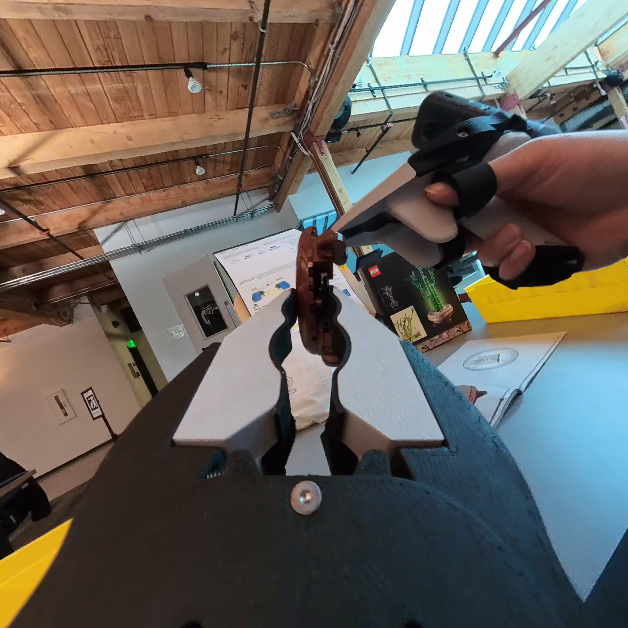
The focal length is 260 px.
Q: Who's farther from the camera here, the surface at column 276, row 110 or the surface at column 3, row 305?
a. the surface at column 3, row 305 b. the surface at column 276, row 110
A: a.
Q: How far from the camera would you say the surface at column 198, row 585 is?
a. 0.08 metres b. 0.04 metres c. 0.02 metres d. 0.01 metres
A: b.
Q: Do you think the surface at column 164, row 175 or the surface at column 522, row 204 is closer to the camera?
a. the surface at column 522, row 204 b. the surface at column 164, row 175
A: a.
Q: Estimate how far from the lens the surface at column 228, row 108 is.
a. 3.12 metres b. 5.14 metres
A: a.
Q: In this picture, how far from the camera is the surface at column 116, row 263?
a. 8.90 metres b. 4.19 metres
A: b.
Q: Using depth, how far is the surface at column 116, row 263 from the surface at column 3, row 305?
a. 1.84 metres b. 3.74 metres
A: a.
